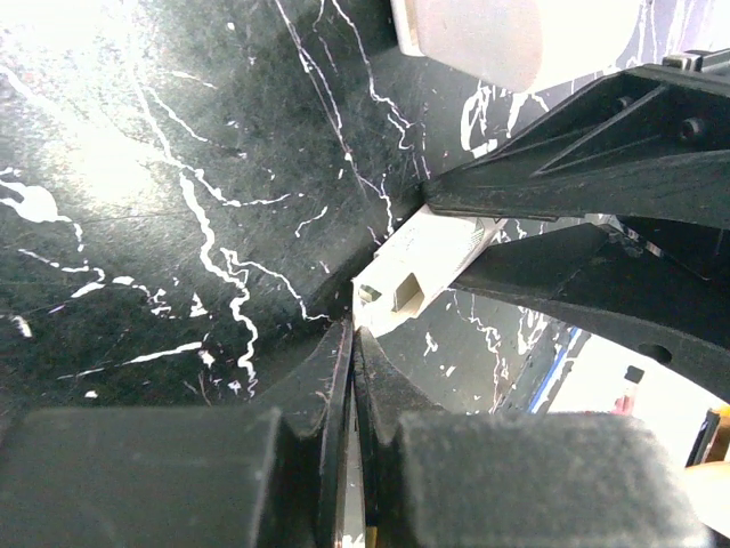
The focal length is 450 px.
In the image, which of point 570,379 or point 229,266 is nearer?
point 229,266

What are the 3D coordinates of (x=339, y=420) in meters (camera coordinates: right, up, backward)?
(-0.003, -0.024, -0.075)

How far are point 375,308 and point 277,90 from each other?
2.85 inches

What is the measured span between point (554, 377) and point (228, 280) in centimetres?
36.4

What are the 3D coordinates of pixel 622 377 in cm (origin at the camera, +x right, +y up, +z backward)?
(44.1, -16.7, -73.5)

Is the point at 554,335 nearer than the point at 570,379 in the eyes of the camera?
Yes

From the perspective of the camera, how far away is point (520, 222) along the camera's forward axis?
241mm

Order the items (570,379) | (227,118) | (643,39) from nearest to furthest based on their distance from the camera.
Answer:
1. (227,118)
2. (643,39)
3. (570,379)

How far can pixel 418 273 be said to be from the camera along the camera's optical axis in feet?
0.49

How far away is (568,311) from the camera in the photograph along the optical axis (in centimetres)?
15.4

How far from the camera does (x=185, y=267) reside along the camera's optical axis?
0.11 m

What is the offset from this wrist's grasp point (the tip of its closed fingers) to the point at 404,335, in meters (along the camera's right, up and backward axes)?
(0.022, -0.006, -0.039)

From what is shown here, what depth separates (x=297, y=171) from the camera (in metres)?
0.12

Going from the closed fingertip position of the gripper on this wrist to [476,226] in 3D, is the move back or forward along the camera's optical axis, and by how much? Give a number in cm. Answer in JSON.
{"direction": "forward", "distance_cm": 2.4}

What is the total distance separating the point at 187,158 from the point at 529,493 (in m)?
0.09

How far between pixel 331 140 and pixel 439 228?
0.185ft

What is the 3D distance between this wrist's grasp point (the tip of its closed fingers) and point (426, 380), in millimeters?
82

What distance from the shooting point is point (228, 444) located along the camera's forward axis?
0.104 ft

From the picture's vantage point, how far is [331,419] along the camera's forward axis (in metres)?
0.07

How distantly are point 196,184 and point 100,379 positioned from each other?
49 millimetres

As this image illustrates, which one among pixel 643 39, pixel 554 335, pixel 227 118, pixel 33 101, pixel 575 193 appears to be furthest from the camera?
pixel 554 335

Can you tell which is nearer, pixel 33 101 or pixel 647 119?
pixel 33 101

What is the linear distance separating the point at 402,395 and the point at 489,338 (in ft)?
0.61

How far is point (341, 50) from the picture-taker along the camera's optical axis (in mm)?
119

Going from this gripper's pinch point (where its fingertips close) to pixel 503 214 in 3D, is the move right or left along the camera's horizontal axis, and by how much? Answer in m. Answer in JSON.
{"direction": "right", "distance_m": 0.050}

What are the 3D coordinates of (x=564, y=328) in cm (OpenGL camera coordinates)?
(17.9, -4.4, -38.4)

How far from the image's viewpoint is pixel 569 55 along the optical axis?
0.07 meters
